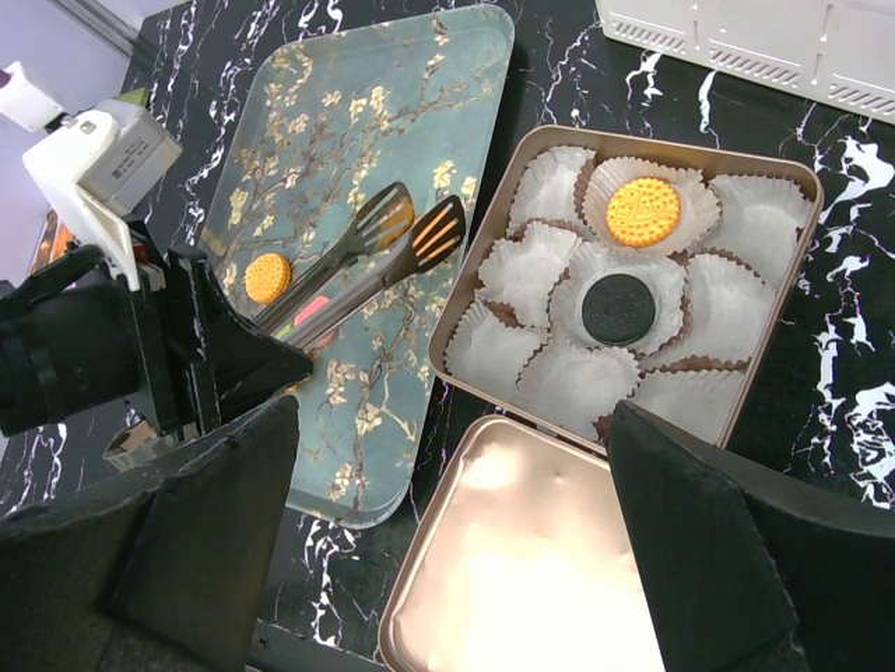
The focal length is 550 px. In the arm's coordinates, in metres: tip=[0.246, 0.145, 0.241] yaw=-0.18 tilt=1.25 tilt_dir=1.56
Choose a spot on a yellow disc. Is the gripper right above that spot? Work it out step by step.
Yellow disc: pixel (645, 209)
Where the gripper would land: (617, 481)
Error right in the picture ≈ 0.040 m
Error up in the picture ≈ 0.171 m
Picture right, in the arm's axes = (cos(yaw), sin(yaw)) = (cos(-0.18), sin(-0.18)) = (0.984, -0.179)
Picture up, in the arm's axes = (-sin(yaw), cos(yaw)) = (0.179, 0.984)
Move = error right * picture right + error up * picture up = 0.040 * (0.984, -0.179) + 0.171 * (0.179, 0.984) = (0.070, 0.161) m
New position = tip + move = (0.246, 0.145) + (0.070, 0.161) = (0.316, 0.306) m
Length of the move = sqrt(0.070^2 + 0.161^2) = 0.176 m
Lined up (within 0.02 m)? 0.176 >= 0.02, so no
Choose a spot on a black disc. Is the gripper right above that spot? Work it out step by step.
Black disc: pixel (620, 304)
Where the gripper would land: (617, 481)
Error right in the picture ≈ 0.016 m
Error up in the picture ≈ 0.109 m
Picture right, in the arm's axes = (cos(yaw), sin(yaw)) = (cos(-0.18), sin(-0.18)) = (0.984, -0.179)
Picture up, in the arm's axes = (-sin(yaw), cos(yaw)) = (0.179, 0.984)
Move = error right * picture right + error up * picture up = 0.016 * (0.984, -0.179) + 0.109 * (0.179, 0.984) = (0.035, 0.104) m
New position = tip + move = (0.246, 0.145) + (0.035, 0.104) = (0.281, 0.249) m
Length of the move = sqrt(0.035^2 + 0.104^2) = 0.110 m
Lined up (within 0.02 m)? 0.110 >= 0.02, so no
